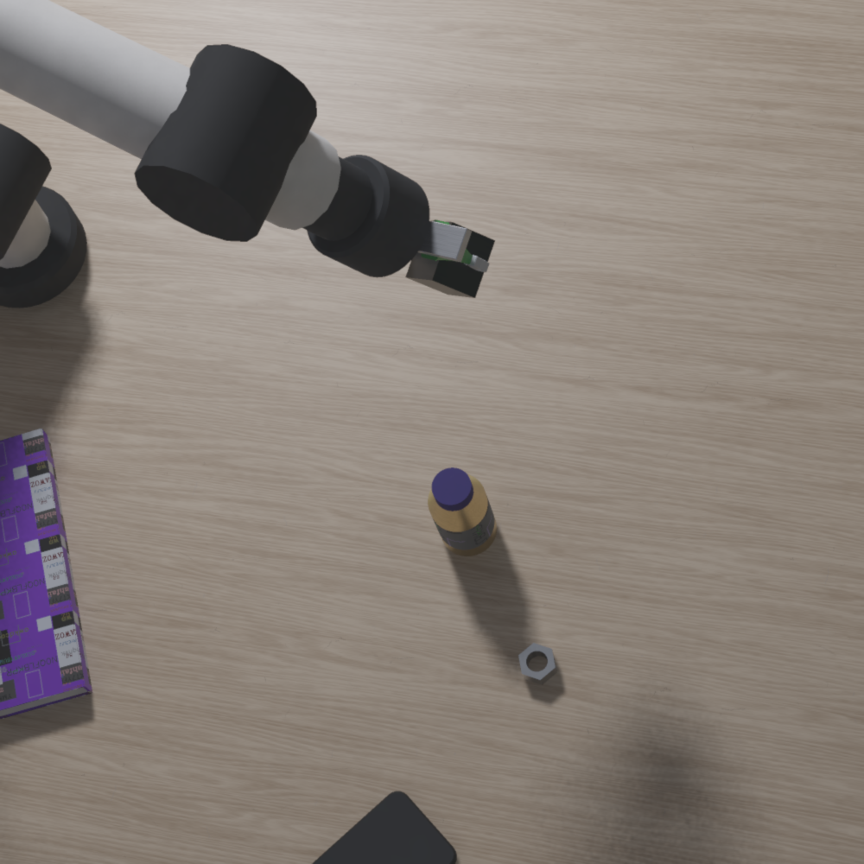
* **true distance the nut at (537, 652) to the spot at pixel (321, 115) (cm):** 53
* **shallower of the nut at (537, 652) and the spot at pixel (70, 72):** spot at pixel (70, 72)
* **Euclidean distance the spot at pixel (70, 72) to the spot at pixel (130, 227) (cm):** 53
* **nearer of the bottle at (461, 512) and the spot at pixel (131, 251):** bottle at (461, 512)
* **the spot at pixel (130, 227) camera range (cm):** 172
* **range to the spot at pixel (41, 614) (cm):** 157
